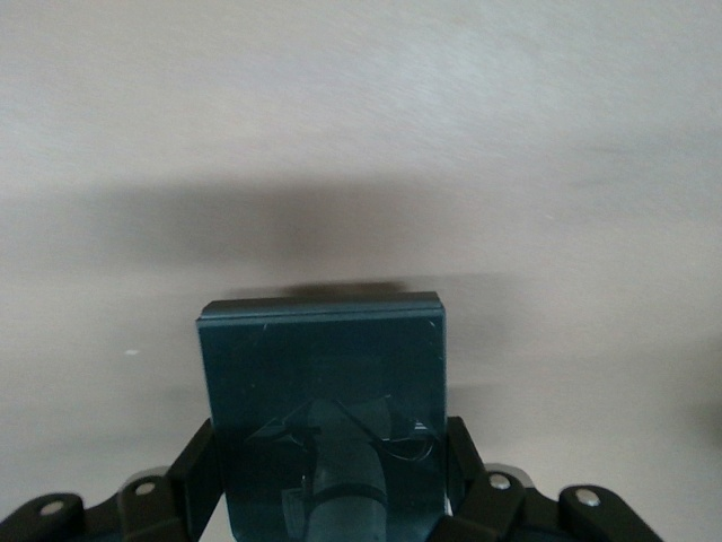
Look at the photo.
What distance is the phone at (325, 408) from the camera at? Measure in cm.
13.5 cm
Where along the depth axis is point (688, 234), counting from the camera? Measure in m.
0.156 m
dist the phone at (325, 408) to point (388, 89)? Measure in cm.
10.4 cm
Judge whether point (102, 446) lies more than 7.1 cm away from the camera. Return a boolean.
true
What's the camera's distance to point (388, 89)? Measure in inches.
5.6 in
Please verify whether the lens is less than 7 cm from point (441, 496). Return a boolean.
false
